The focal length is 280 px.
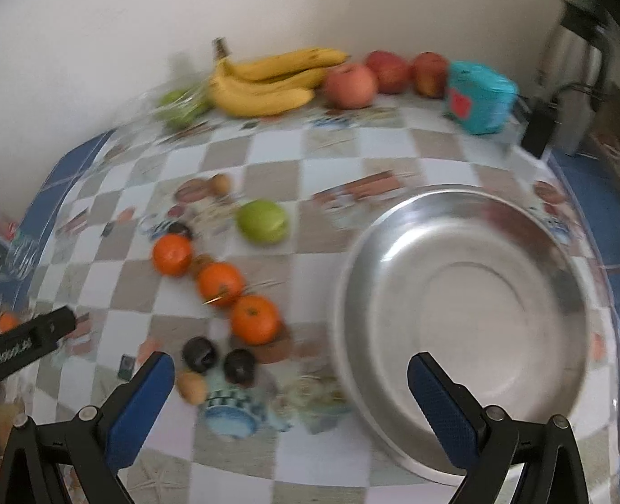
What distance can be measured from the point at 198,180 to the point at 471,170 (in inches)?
12.78

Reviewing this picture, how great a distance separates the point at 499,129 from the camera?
30.3cm

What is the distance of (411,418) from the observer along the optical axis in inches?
6.19

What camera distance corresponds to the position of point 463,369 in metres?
0.171

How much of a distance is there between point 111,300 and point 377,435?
0.933 feet

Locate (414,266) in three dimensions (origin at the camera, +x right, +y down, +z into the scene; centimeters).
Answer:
(8.7, 1.1, 21.9)

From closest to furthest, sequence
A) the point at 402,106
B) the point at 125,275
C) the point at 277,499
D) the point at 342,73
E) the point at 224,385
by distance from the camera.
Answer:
the point at 277,499
the point at 224,385
the point at 125,275
the point at 342,73
the point at 402,106

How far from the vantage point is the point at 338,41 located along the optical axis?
37.7 centimetres

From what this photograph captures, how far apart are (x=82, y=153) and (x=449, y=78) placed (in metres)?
0.766

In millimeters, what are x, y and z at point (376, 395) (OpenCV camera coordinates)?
(46, 93, 162)

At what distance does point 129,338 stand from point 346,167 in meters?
0.285

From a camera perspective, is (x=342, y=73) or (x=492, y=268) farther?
(x=342, y=73)

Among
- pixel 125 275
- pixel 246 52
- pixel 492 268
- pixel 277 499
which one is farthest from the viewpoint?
pixel 246 52

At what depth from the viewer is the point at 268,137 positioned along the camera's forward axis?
1.100 feet

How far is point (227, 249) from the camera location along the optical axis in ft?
0.833

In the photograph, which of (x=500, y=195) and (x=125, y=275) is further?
(x=125, y=275)

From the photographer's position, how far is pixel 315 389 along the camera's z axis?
17.9 cm

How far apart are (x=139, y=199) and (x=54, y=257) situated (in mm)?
191

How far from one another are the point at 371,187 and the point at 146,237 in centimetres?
25.5

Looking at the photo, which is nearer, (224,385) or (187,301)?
(224,385)

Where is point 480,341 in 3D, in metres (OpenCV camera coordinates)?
(0.136, 0.067, 0.180)

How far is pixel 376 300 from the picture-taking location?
206 mm

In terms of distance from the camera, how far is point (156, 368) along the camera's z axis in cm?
8.3
